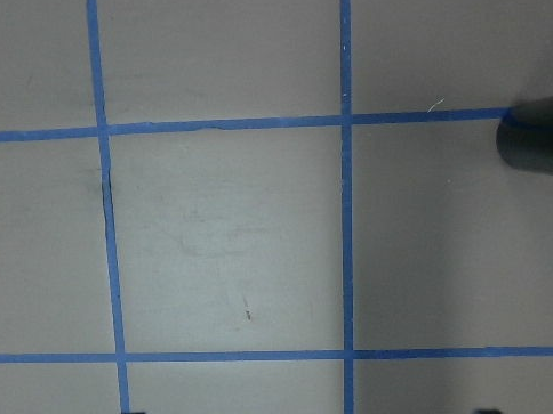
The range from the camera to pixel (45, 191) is 0.538 m.
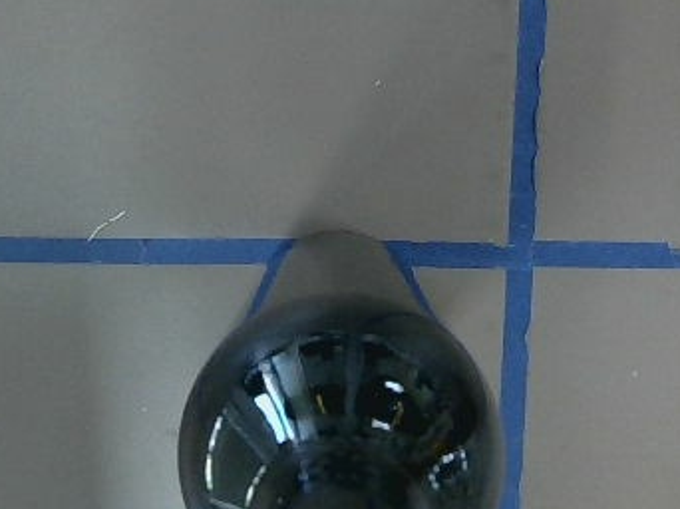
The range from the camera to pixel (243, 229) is 0.350 m.
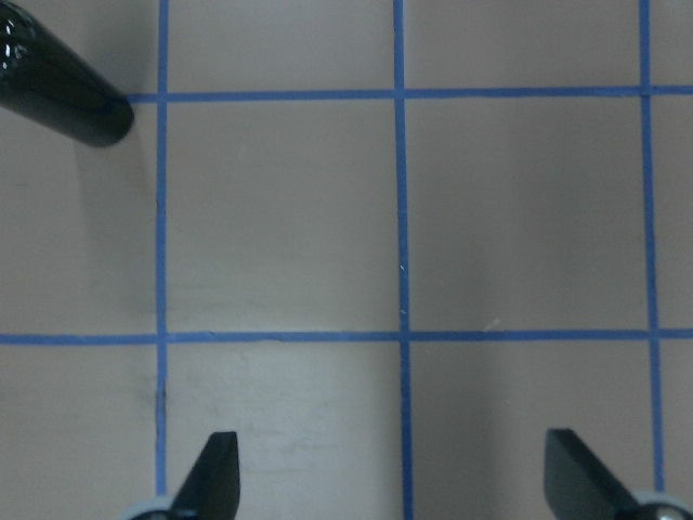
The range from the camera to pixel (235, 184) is 0.504 m.
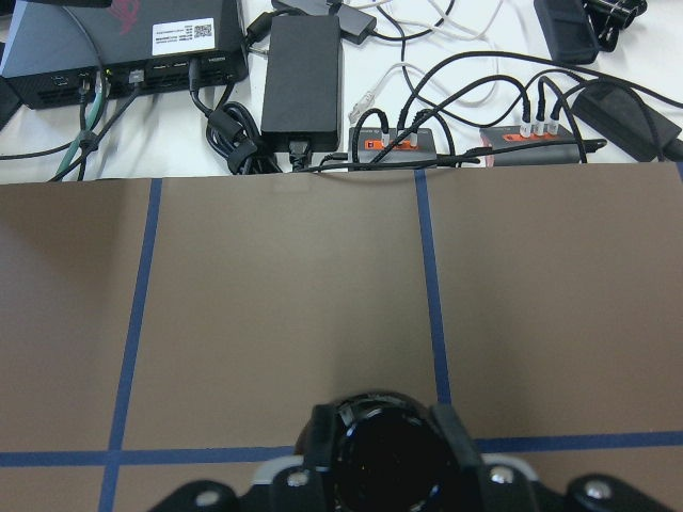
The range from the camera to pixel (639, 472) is 0.345 m.
